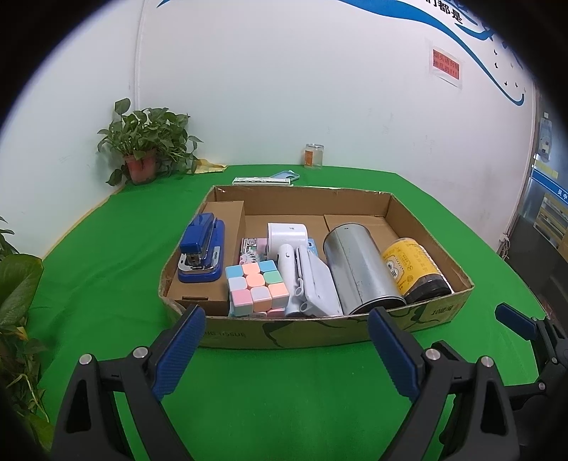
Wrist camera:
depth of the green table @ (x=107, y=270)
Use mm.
346

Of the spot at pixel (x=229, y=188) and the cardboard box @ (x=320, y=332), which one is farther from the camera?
spot at pixel (x=229, y=188)

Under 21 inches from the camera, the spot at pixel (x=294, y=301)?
Yes

